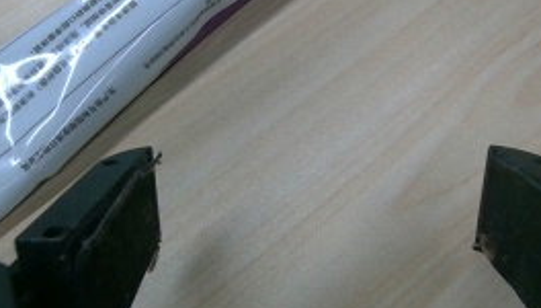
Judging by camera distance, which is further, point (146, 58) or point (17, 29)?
point (17, 29)

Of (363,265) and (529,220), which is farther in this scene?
(363,265)

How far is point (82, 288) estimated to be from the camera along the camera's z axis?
0.218 feet

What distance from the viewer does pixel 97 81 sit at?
0.13 metres

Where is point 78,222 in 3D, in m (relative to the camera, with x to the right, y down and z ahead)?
(-0.029, 0.010, 0.069)

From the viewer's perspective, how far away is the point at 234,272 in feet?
0.39

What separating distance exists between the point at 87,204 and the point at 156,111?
7.1cm

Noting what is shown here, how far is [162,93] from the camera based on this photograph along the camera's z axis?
14.4cm

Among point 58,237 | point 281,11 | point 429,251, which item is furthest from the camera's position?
point 281,11

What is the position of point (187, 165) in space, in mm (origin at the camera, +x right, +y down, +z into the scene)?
(-24, 3, 133)

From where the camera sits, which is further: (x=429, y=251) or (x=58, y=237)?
(x=429, y=251)

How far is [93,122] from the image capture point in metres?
0.13

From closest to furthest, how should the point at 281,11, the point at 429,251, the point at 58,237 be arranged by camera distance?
the point at 58,237 < the point at 429,251 < the point at 281,11

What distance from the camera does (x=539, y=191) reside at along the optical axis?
0.07 metres

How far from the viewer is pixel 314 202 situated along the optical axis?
0.12 m

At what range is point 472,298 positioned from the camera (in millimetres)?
111

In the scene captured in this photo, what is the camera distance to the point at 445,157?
0.416 ft

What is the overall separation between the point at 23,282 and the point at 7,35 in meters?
0.13

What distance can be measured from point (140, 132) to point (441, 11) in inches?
4.24

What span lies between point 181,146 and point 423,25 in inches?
3.50

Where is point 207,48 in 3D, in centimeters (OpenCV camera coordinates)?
(-2.1, -3.6, 15.0)

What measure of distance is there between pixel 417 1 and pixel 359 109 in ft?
0.16

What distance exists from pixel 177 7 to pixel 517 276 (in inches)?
4.42
